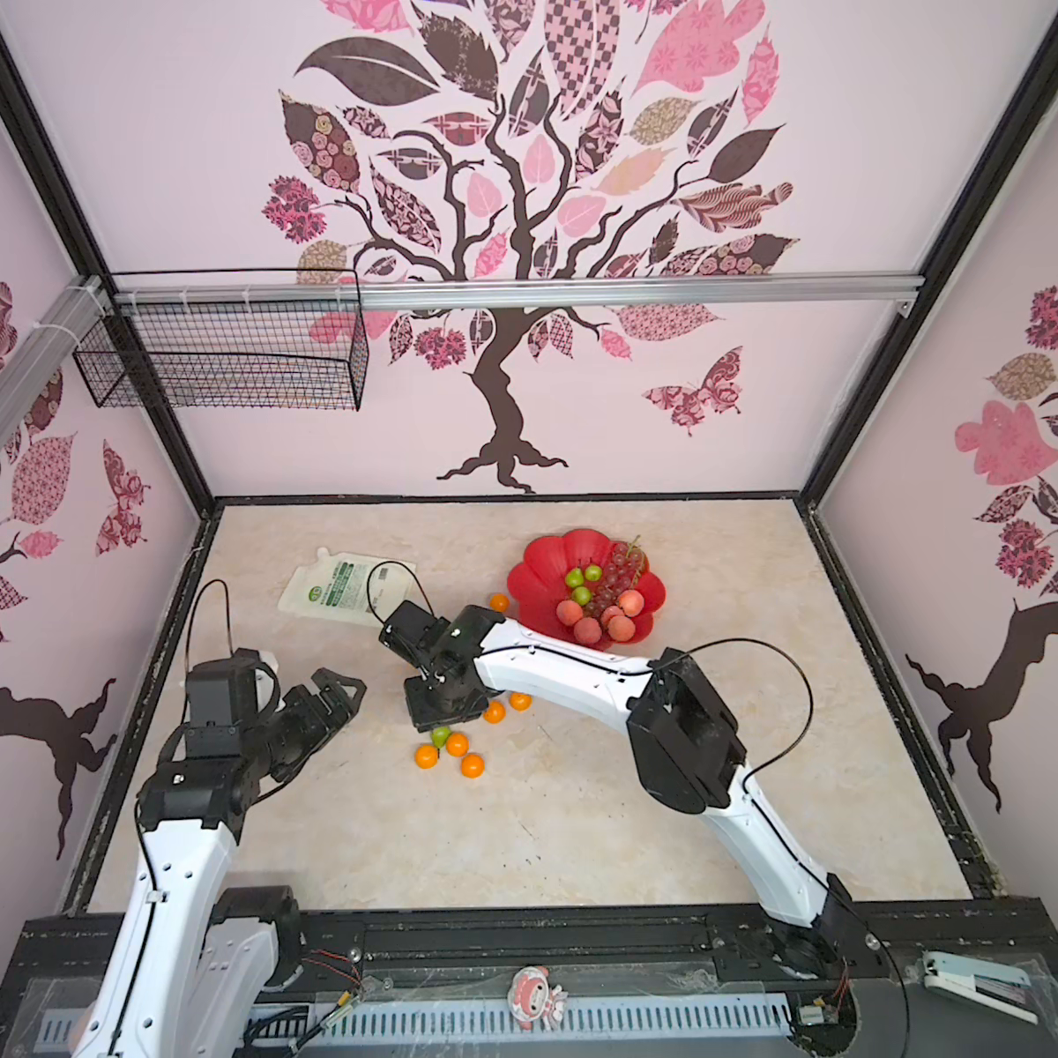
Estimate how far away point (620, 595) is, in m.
1.043
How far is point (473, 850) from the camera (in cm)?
83.3
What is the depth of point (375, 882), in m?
0.813
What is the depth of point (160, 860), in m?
0.491
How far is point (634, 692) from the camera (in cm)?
56.5
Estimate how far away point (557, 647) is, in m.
0.631
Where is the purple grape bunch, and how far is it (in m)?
(627, 562), 1.058 m
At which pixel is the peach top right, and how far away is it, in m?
(631, 602), 1.028 m
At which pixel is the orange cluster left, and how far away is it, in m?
(427, 756), 0.891 m
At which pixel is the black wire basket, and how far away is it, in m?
(160, 338), 0.955 m
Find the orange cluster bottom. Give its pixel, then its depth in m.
(472, 764), 0.884 m
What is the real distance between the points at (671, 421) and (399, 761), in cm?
75.7
